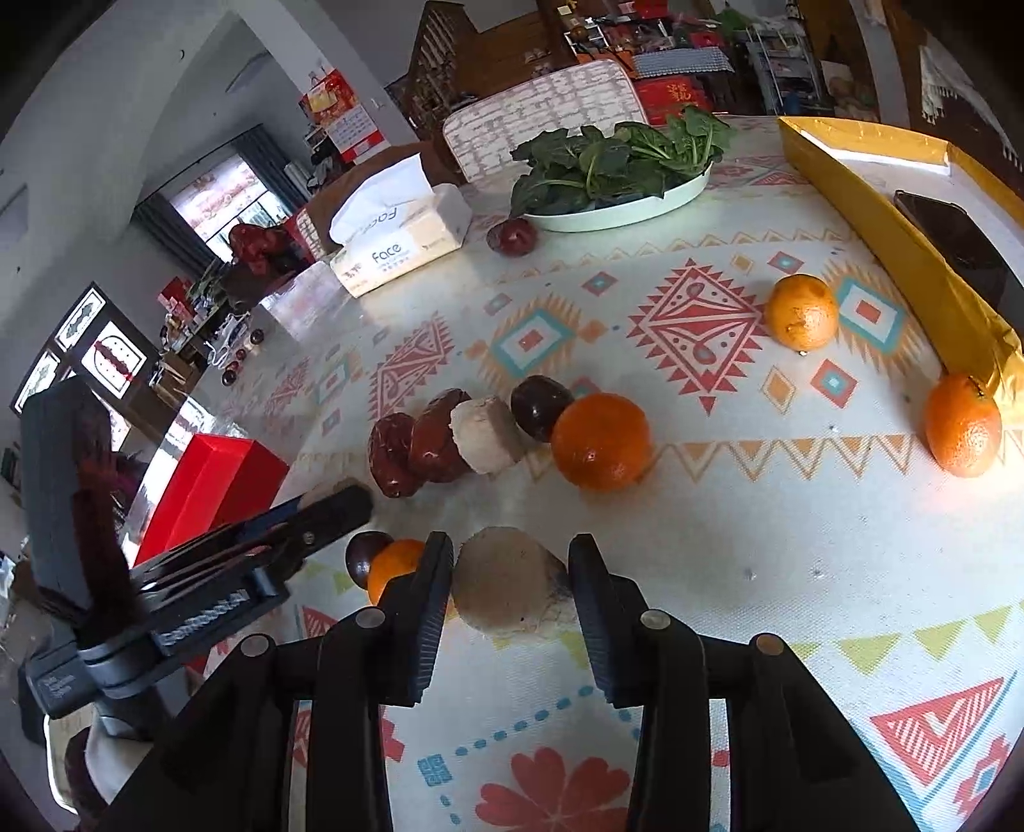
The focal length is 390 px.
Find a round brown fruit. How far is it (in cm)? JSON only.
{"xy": [364, 547], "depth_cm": 14.9}
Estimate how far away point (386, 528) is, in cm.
18.2
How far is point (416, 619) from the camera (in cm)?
7.8
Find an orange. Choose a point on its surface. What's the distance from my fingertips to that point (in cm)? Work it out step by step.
Where the fingertips would meet: at (509, 550), depth ≈ 12.9 cm
Orange: at (602, 434), depth ≈ 12.5 cm
Ahead = object depth − fingertip depth = 12.5 − 12.9 = -0.4 cm
Right of the fingertips ≈ 3.0 cm
Down from the fingertips ≈ -3.9 cm
Straight-line distance = √(ahead² + right² + down²) = √((-0.4)² + 3.0² + (-3.9)²) = 4.9 cm
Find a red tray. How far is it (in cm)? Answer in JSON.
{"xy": [240, 492], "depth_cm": 22.7}
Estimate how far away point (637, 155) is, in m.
0.208
